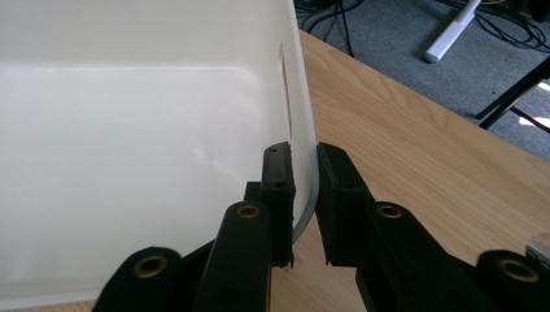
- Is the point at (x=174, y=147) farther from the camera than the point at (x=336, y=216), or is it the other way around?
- The point at (x=174, y=147)
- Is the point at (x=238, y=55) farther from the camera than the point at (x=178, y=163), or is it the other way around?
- The point at (x=238, y=55)
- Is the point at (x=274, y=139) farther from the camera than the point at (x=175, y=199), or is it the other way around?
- The point at (x=274, y=139)
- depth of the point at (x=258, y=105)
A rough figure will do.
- 230 mm
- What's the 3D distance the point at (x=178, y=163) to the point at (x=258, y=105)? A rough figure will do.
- 78 mm
